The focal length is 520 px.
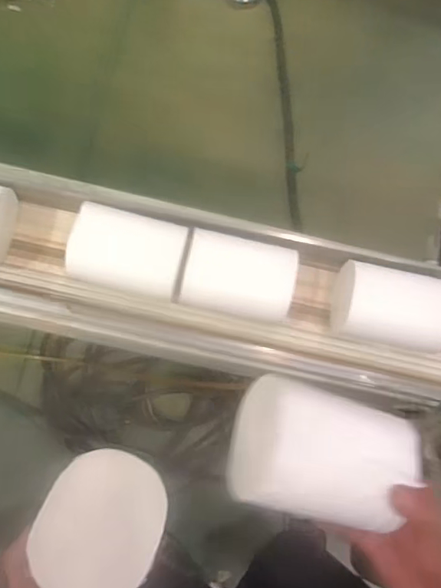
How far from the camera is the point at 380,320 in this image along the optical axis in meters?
0.634

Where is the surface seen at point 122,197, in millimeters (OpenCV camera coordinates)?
(-140, -137, 738)

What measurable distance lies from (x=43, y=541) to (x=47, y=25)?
2.152 m

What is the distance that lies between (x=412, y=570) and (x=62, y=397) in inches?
53.42

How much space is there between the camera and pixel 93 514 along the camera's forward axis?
34.7 centimetres

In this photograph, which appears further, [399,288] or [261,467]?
[399,288]

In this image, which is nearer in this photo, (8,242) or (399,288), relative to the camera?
(399,288)

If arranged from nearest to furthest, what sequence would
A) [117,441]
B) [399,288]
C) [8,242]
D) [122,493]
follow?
[122,493] → [399,288] → [8,242] → [117,441]

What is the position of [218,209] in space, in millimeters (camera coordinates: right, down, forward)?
(-7, -271, 1672)

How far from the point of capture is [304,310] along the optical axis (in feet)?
2.279

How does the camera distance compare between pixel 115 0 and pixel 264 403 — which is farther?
pixel 115 0

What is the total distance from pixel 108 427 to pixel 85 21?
1.535 meters

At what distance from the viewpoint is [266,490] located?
1.231ft

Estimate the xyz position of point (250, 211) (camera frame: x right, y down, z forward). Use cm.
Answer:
(9.8, -26.9, 169.2)

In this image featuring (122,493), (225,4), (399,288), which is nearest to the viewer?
(122,493)

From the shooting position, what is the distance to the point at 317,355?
2.178 feet

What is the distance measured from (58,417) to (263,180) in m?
1.004

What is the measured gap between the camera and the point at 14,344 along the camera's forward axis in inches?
64.40

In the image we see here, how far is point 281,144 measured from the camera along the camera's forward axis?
5.836 ft

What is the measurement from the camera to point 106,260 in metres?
0.626

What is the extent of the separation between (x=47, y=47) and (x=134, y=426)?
1478 millimetres

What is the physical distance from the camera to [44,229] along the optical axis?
0.698m

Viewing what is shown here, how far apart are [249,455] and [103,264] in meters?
0.323
